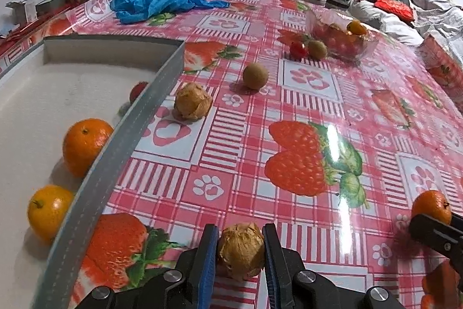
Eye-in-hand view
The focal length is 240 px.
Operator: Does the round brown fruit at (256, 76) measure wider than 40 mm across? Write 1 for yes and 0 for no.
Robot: 0
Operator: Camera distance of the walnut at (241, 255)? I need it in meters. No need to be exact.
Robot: Approximately 0.10 m
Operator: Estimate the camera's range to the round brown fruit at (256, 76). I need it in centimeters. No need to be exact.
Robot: Approximately 21 cm
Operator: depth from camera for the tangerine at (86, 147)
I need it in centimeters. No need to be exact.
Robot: Approximately 12 cm
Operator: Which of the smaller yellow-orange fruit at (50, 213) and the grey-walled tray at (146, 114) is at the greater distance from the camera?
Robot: The grey-walled tray
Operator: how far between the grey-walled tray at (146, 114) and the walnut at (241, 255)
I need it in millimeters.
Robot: Approximately 123 mm
